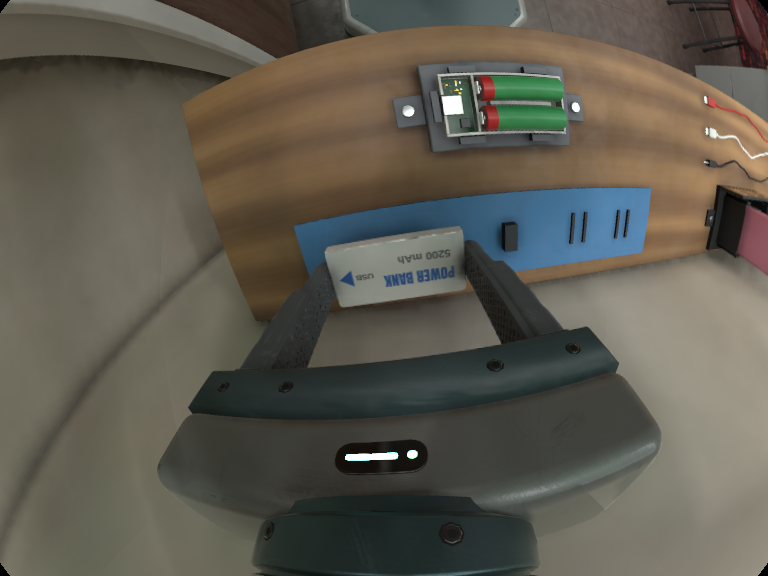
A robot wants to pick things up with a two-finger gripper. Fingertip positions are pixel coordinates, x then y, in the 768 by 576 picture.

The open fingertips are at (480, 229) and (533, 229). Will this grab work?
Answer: Yes

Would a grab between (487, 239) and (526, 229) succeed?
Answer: Yes

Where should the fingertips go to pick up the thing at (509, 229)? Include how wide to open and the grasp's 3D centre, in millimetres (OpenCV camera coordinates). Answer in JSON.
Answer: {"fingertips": [[488, 237], [525, 232]], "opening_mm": 35, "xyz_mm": [106, -46, 227]}

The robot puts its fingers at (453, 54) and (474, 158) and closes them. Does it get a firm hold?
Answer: Yes

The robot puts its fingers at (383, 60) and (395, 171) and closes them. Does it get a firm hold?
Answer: No

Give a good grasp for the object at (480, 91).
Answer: [[477, 50], [493, 161]]

